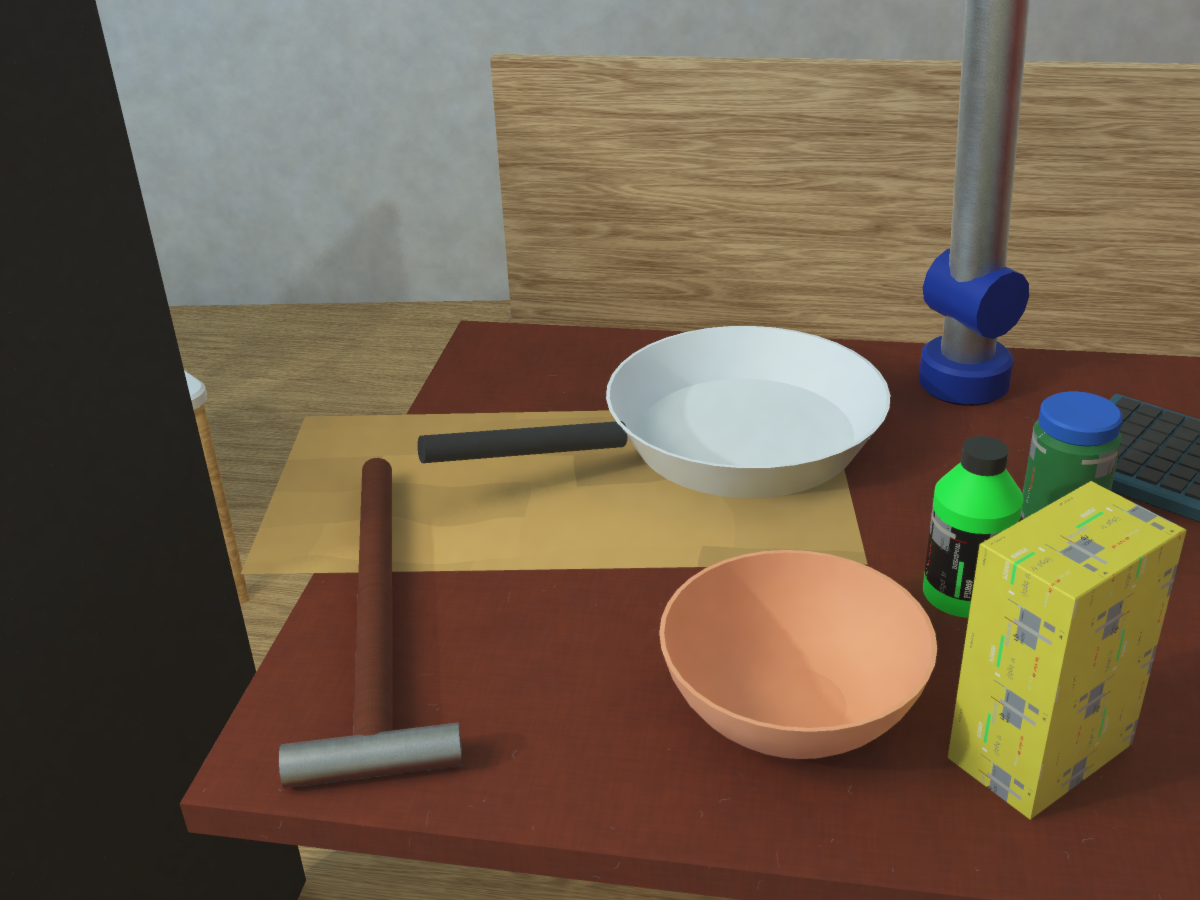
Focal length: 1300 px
Prompt: Is the camera more than 2m away from the pan located at (718, 413)? True or false?
Response: false

Prompt: In this picture, how far from the camera is the hammer located at (372, 673) in m?
Response: 0.855m

Prompt: Which has the larger distance to the camera, pixel (85, 254) or the bottle located at (968, 521)?
Response: pixel (85, 254)

Prompt: From the camera, how far is the bowl located at (797, 651) in m?
Response: 0.885m

Prompt: Pixel (954, 670): less than 0.54m from camera? True or false?
Response: false

